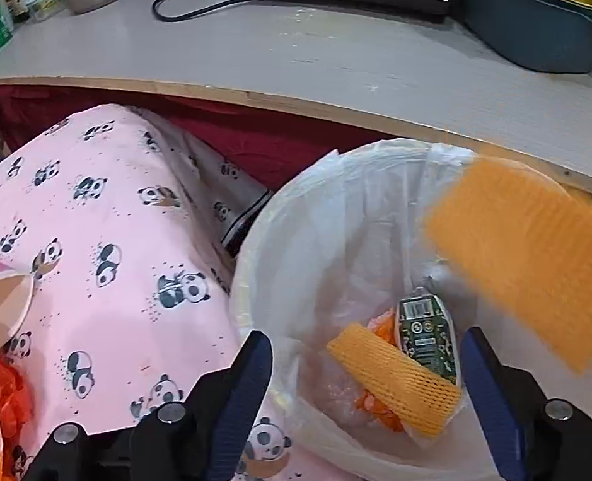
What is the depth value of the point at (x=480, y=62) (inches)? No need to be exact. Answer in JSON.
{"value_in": 14}

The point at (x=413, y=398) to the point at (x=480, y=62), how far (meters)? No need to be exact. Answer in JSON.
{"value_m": 0.35}

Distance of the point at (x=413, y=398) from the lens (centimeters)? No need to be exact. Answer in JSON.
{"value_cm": 31}

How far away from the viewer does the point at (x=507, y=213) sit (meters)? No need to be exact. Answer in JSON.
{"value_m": 0.17}

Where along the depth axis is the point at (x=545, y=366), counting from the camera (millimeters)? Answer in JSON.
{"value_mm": 254}

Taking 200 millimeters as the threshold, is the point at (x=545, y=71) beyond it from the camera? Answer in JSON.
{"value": true}

